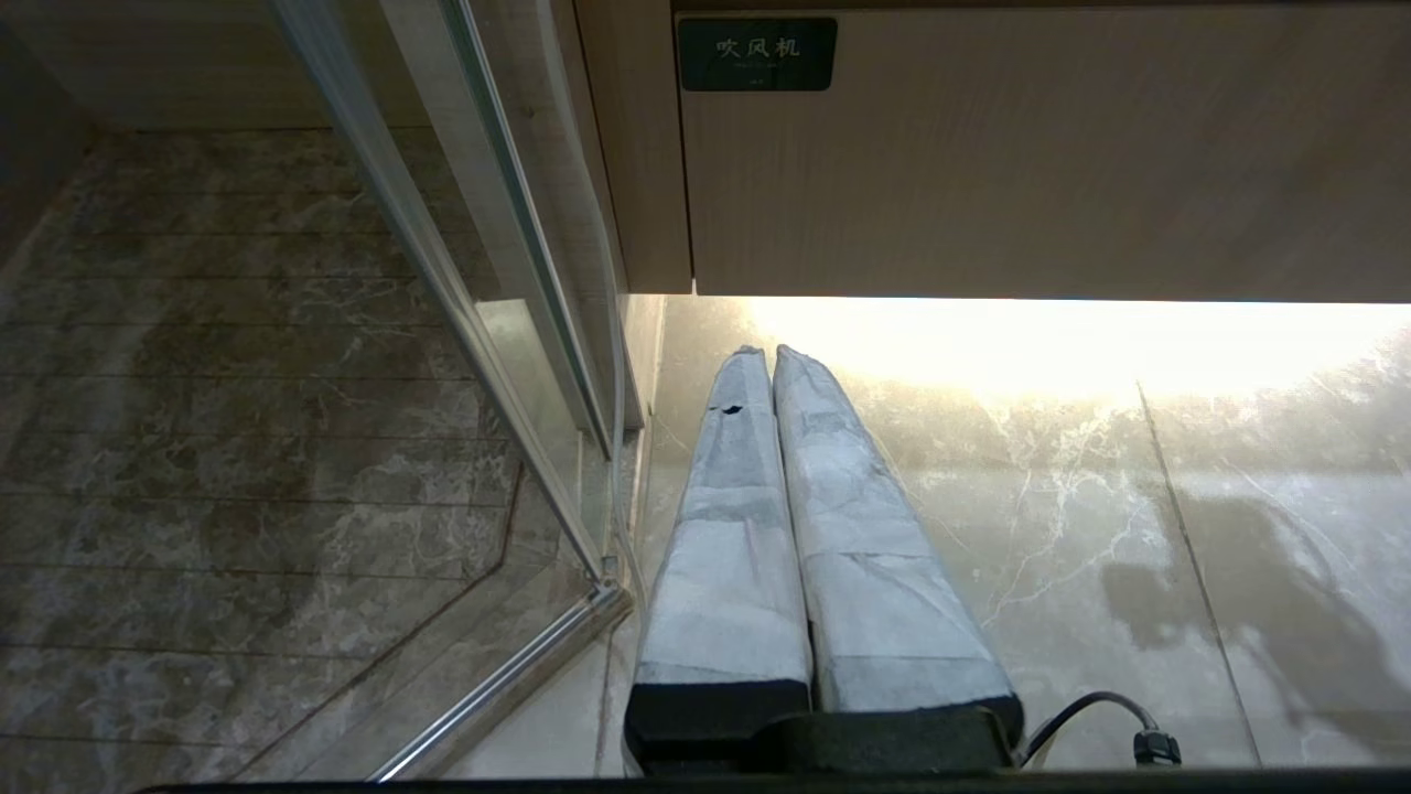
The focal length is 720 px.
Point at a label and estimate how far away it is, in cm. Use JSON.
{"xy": [756, 53], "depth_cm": 43.0}
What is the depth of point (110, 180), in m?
0.953
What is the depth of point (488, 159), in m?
0.389
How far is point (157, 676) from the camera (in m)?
0.618
